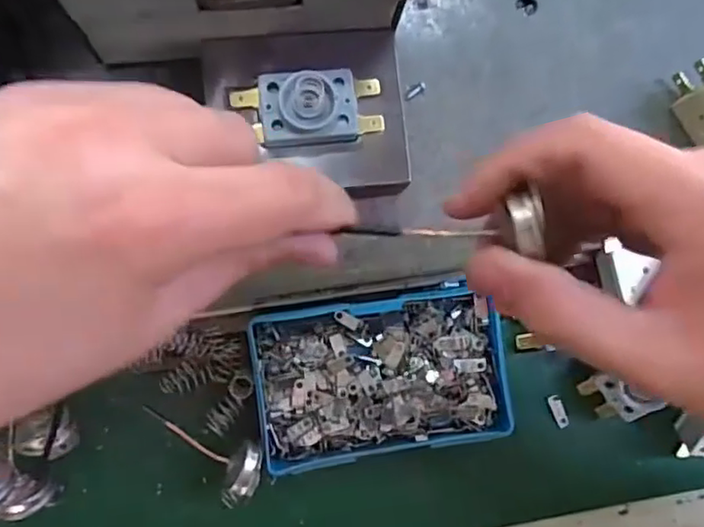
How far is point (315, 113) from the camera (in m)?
0.238
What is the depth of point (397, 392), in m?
0.275
